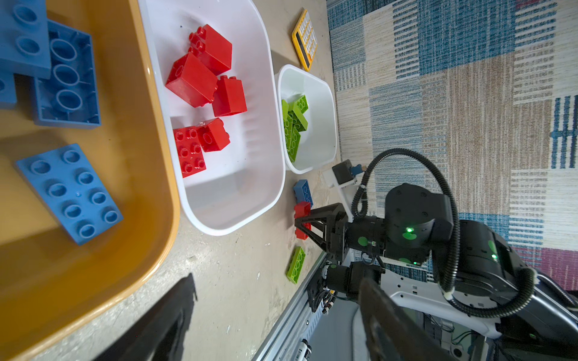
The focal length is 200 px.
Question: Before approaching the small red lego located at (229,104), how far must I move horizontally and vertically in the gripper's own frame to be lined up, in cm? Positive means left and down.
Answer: [5.6, -4.7]

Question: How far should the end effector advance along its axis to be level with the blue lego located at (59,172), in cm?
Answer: 6.6

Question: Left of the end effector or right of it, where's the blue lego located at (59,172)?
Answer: left

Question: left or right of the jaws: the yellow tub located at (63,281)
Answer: left

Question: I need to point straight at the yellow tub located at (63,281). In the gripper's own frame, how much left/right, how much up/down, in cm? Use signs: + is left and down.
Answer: [15.2, 4.1]

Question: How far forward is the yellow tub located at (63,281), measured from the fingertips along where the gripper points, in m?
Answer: 0.037

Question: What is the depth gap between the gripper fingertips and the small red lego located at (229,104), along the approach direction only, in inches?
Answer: 8.0

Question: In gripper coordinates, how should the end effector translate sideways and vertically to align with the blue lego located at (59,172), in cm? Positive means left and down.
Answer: [14.9, -2.6]

